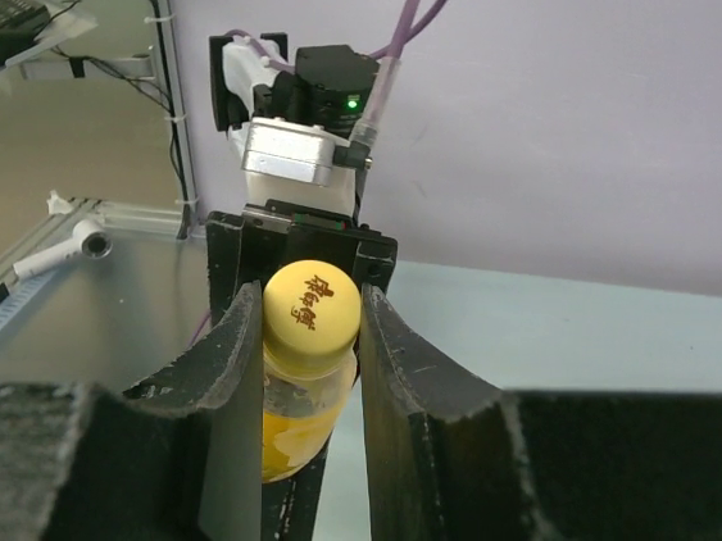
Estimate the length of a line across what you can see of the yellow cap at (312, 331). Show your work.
True size ≈ 3.1 cm
Opposite edges: (312, 260), (312, 373)
Apparent size = 373 - 260 = 113 px
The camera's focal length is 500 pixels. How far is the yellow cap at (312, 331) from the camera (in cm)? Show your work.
Depth = focal length * true size / apparent size = 500 * 3.1 / 113 = 13.7 cm
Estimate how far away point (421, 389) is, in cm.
7.4
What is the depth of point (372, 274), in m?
0.277
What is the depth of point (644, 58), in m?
0.690
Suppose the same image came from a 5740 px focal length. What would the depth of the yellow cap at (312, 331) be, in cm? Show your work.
Depth = focal length * true size / apparent size = 5740 * 3.1 / 113 = 157.5 cm
